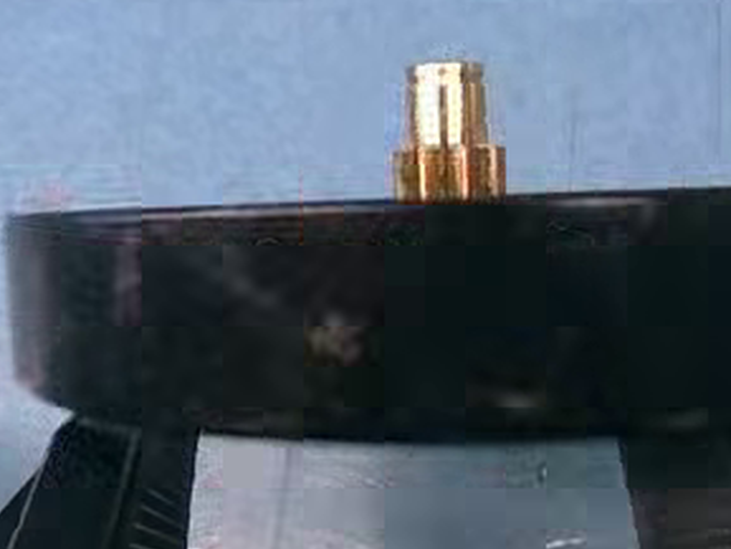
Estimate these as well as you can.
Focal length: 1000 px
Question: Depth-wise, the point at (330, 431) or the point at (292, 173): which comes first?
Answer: point at (330, 431)

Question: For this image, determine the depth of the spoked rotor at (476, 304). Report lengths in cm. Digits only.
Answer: 5.9

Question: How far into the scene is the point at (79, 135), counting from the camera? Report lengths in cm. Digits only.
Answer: 19.6

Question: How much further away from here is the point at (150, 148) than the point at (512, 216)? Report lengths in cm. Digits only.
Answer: 12.9

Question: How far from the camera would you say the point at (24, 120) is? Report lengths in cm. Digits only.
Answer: 20.3

